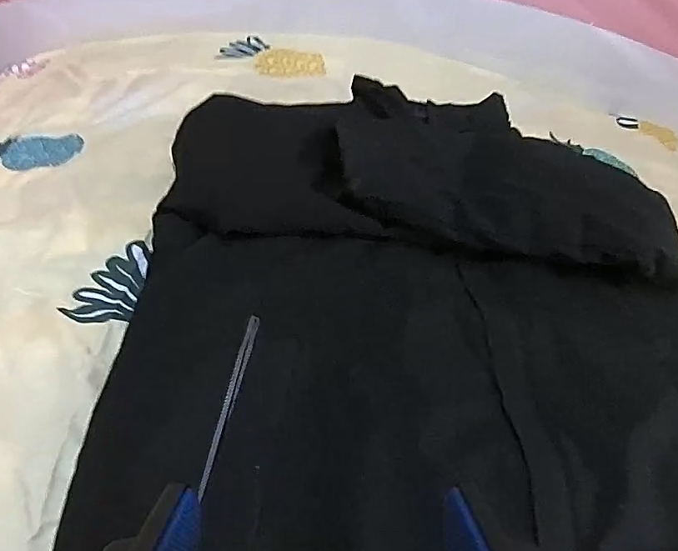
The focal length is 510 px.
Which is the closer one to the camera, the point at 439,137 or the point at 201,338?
the point at 201,338

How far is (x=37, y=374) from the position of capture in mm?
283

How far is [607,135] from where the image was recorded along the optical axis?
0.805 m

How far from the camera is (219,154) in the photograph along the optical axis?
1.397ft

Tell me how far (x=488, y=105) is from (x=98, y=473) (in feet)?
1.868

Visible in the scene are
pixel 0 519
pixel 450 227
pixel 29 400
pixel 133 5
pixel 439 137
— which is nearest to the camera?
pixel 0 519

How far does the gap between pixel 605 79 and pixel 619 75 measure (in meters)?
0.034

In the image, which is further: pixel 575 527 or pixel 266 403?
pixel 266 403

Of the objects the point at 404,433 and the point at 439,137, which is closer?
the point at 404,433

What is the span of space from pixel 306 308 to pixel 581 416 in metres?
0.190

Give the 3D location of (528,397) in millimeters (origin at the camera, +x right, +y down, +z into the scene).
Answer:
(116, 71, 293)

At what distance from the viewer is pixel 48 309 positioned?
336 millimetres

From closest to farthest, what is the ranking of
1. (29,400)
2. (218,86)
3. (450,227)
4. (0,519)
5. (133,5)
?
(0,519)
(29,400)
(450,227)
(218,86)
(133,5)

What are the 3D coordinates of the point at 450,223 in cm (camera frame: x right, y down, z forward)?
(8.9, -4.3, 40.8)

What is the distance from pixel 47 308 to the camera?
33.8 centimetres

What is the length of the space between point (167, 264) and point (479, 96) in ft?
2.080

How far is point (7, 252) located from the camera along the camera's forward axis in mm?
385

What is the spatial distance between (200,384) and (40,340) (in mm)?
129

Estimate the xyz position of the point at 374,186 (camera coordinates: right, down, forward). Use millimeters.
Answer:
(27, -70, 396)

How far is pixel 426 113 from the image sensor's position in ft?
1.878

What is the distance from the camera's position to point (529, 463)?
0.251m

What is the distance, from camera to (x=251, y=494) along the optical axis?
228mm

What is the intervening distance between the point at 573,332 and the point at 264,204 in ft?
0.827
